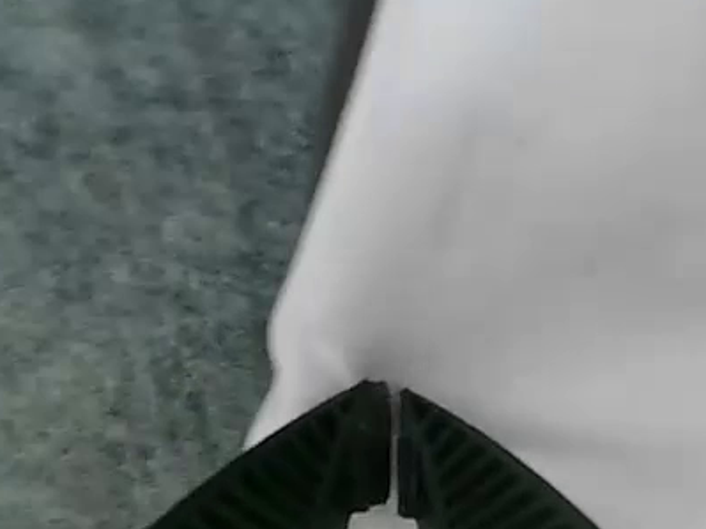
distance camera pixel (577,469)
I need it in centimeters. 16.5 cm
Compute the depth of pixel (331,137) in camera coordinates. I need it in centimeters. 15.1 cm
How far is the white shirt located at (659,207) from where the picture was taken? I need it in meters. 0.145 m
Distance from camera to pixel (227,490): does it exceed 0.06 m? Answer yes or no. yes
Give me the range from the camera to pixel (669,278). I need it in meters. 0.147 m
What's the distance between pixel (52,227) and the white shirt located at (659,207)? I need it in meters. 0.122 m
